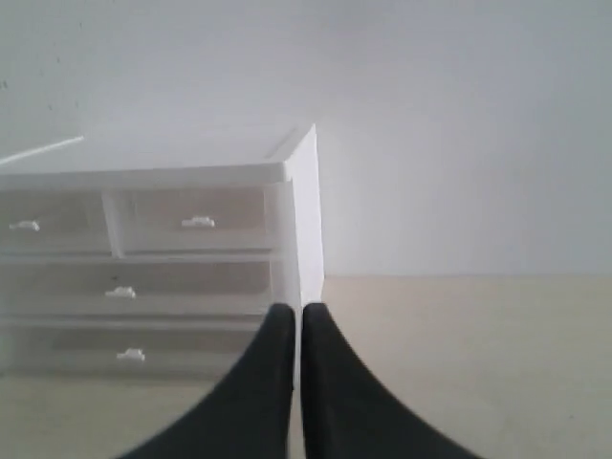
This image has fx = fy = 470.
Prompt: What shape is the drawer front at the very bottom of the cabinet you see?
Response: It is a long, wide rectangle.

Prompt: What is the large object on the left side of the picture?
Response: It is a white cabinet with drawers.

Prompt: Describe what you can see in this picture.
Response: A white cabinet with several drawers and small pale handles stands on a beige surface against a plain pale wall, with your dark gripper fingers at the bottom of the view.

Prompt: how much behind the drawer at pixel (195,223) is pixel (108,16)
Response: 8.0 in

